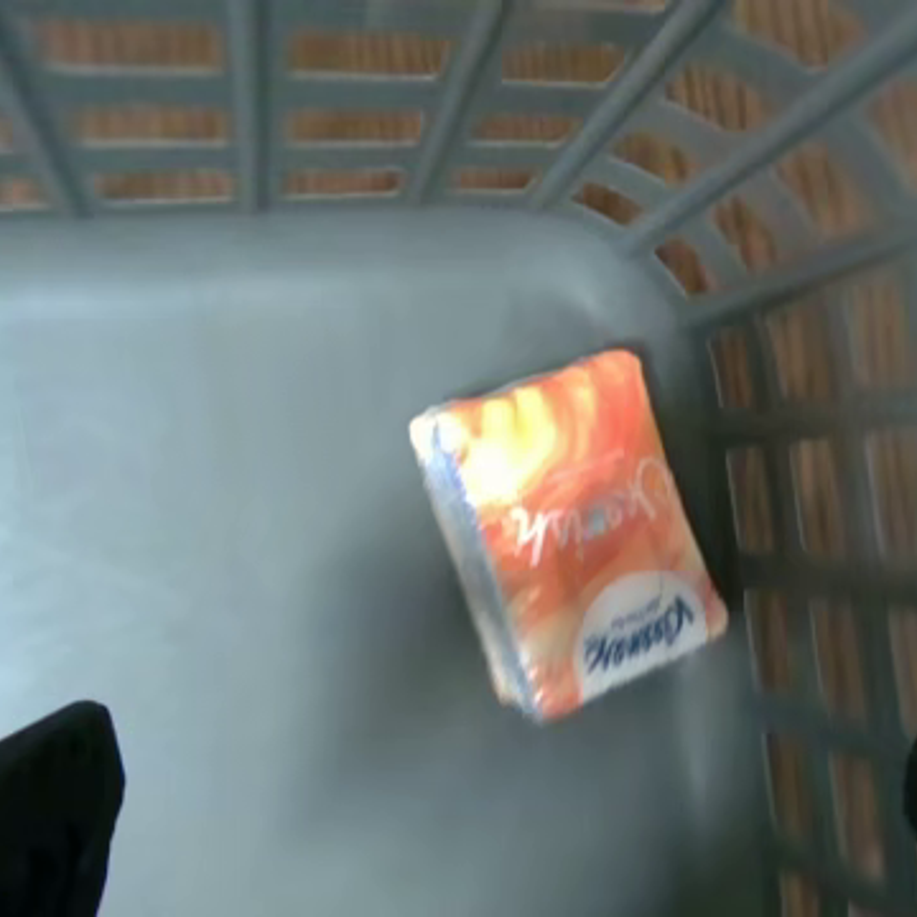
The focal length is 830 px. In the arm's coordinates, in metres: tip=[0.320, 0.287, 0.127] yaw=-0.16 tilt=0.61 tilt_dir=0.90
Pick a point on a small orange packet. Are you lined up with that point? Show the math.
Small orange packet: pixel (594, 602)
Going straight down, the gripper lands at: (358, 629)
Gap right in the image ≈ 0.049 m
Gap up in the image ≈ 0.008 m
Image right, in the arm's axes = (cos(yaw), sin(yaw)) = (cos(-0.16), sin(-0.16)) = (0.987, -0.159)
Image up, in the arm's axes = (-sin(yaw), cos(yaw)) = (0.159, 0.987)
Move = gap right × image right + gap up × image up = 0.049 × (0.987, -0.159) + 0.008 × (0.159, 0.987) = (0.050, 0.000) m
Goal = tip + move = (0.320, 0.287) + (0.050, 0.000) = (0.370, 0.287) m
Length of the move = √(0.050² + 0.000²) = 0.050 m
Lined up (within 0.02 m)? 0.050 ≥ 0.02, so no
